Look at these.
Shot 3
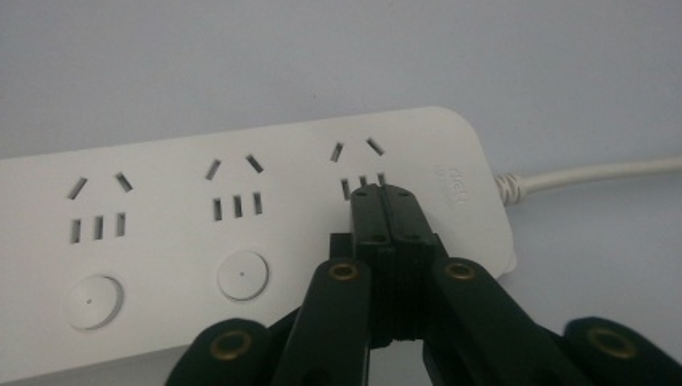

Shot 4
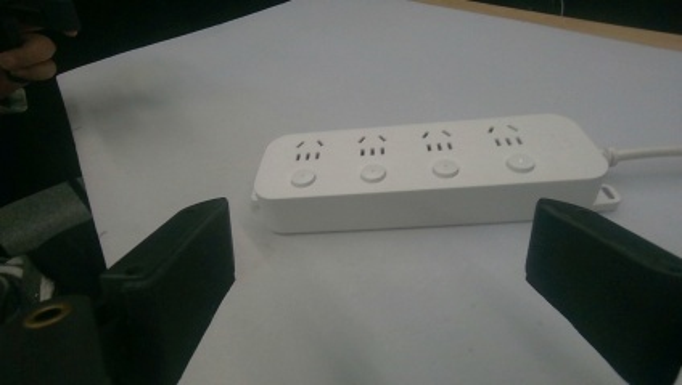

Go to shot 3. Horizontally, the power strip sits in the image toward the left.
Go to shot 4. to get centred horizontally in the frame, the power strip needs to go left.
